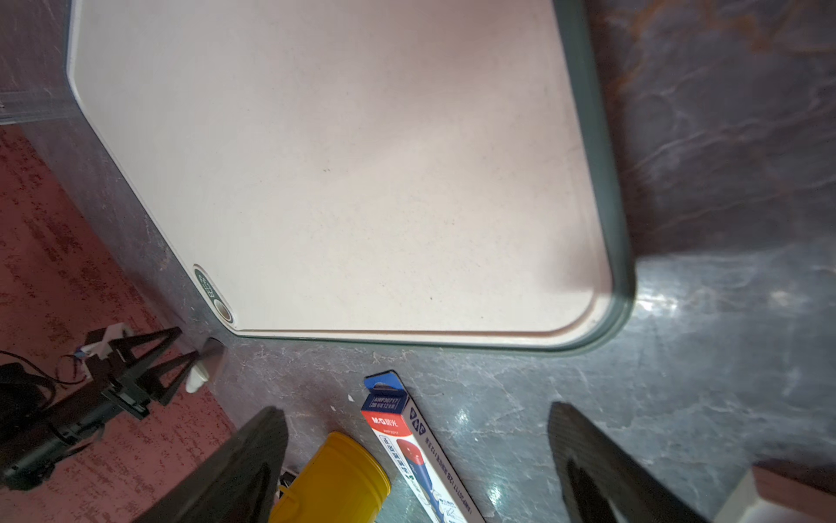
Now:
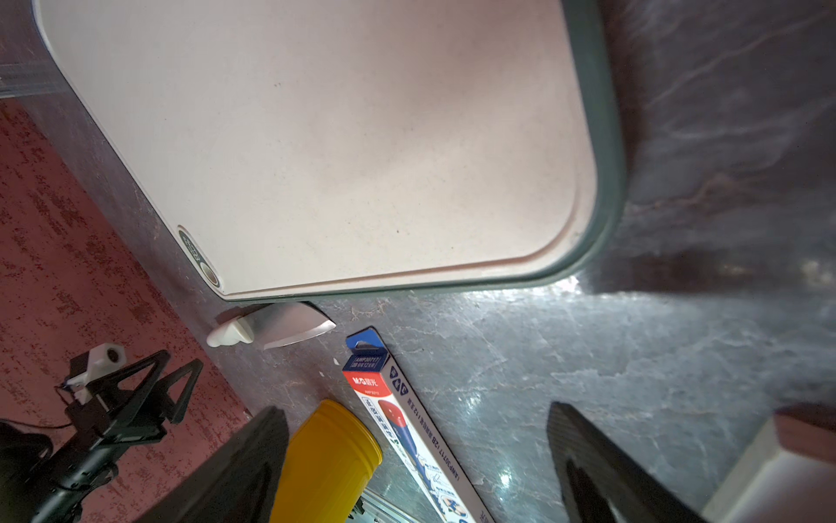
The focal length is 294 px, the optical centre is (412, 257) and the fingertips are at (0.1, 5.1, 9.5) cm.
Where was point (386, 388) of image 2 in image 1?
[406, 429]
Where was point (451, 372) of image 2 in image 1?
[469, 416]
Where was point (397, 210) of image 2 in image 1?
[432, 282]
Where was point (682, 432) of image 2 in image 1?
[679, 477]
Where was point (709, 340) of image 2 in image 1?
[699, 405]
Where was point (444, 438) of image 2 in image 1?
[458, 474]
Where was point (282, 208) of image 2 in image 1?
[315, 265]
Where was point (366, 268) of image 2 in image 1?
[395, 324]
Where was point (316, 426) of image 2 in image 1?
[325, 459]
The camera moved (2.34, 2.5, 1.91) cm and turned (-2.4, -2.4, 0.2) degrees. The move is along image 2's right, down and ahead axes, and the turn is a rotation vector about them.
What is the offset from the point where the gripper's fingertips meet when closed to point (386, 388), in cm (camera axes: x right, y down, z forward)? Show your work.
Same point in image 1: (406, 429)
Lens distortion: small
With the camera's turn undone = (406, 429) rotated by (2.4, 2.4, -0.2) degrees = (419, 413)
Shift in x = 419 - 386 = 33 px
Pixels from centre = 419 - 412 = 7 px
Depth = (focal length * move right - pixels from centre * move ahead) / shift = (294 * 2.34 - 7 * 1.91) / 33 = (687.96 - 13.37) / 33 = 674.59 / 33 = 20.4 cm
Right of the camera ~ -1.8 cm
Down from the camera ~ 8.5 cm
Offset = (right, down, depth) - fingertips = (-1.8, 8.5, 20.4) - (0.1, 5.1, 9.5) = (-1.9, 3.4, 10.9) cm
If I closed now, would that point be between the fingertips? no
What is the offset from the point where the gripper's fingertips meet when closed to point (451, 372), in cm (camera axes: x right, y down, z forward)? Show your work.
Same point in image 1: (469, 416)
Lens distortion: small
With the camera's turn undone = (469, 416) rotated by (2.4, 2.4, -0.2) degrees = (481, 402)
Shift in x = 481 - 451 = 30 px
Pixels from centre = 481 - 412 = 69 px
Depth = (focal length * move right - pixels from centre * move ahead) / shift = (294 * 2.34 - 69 * 1.91) / 30 = (687.96 - 131.79) / 30 = 556.17 / 30 = 18.5 cm
Right of the camera ~ 2.4 cm
Down from the camera ~ 6.8 cm
Offset = (right, down, depth) - fingertips = (2.4, 6.8, 18.5) - (0.1, 5.1, 9.5) = (2.3, 1.7, 9.0) cm
If I closed now, would that point be between the fingertips? no
